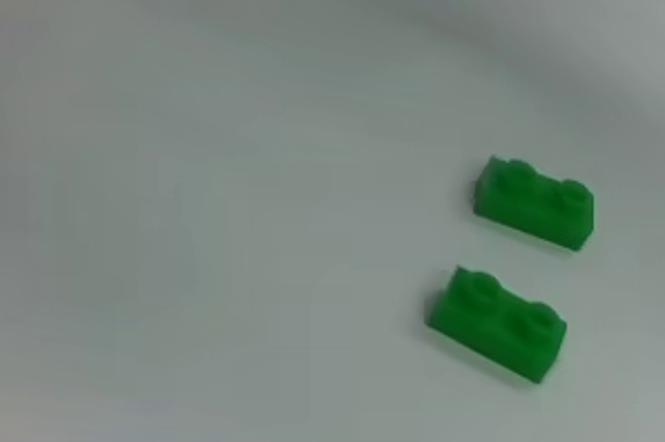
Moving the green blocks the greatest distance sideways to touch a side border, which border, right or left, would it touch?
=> Left
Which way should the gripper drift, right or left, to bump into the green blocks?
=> Right
